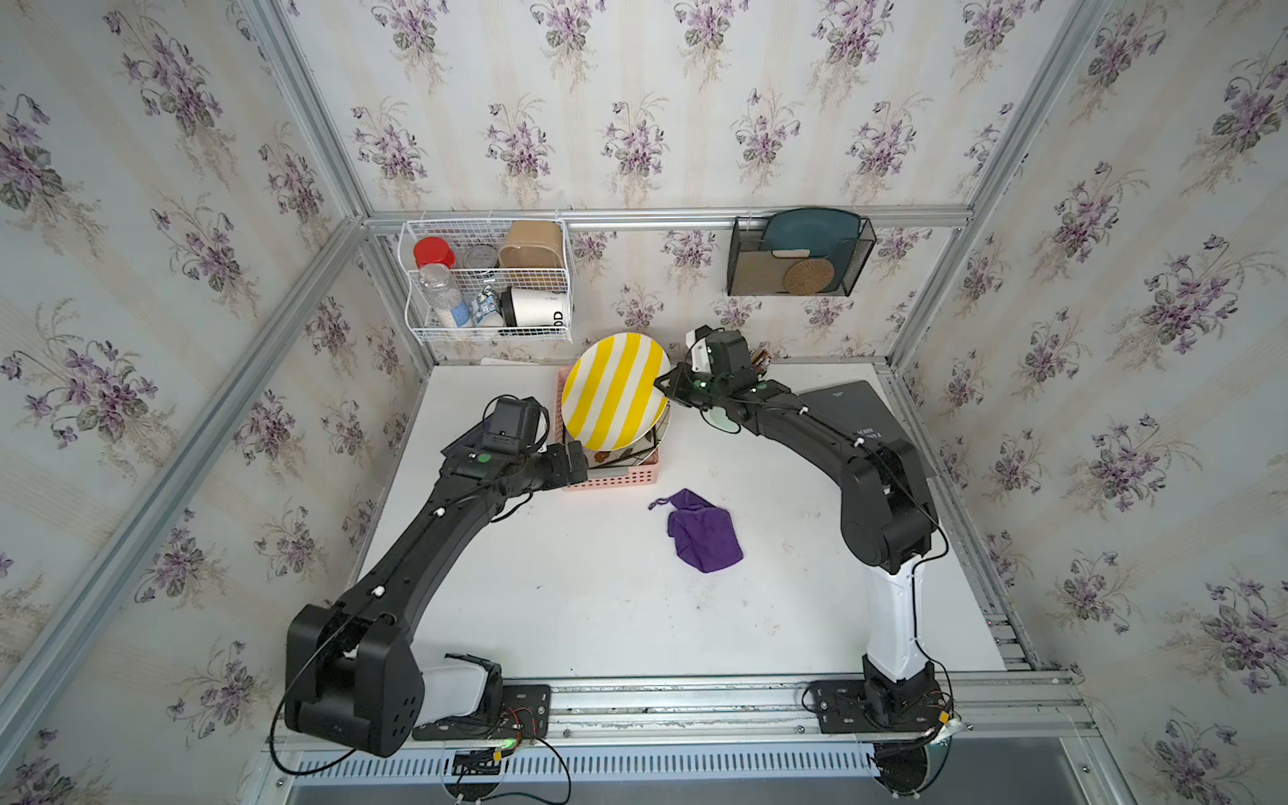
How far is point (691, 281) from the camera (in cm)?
111.8
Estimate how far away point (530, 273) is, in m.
0.94
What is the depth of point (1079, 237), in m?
0.77
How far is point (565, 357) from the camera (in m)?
1.24
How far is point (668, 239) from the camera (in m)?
1.04
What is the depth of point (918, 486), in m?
0.56
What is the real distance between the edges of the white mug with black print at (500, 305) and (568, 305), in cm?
12.7
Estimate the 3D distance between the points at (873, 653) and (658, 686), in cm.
32.8
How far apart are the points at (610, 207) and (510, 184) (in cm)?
19.5
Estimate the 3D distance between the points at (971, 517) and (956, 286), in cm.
49.0
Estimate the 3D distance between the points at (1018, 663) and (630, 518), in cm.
70.5
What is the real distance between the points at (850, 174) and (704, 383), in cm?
50.8
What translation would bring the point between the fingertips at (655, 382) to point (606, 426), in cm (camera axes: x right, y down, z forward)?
-9.6, 8.6, 2.3
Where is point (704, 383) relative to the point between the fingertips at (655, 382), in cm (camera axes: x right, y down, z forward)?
8.1, 0.7, -11.5
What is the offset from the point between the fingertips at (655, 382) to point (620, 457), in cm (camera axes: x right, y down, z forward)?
-6.9, 14.6, 3.1
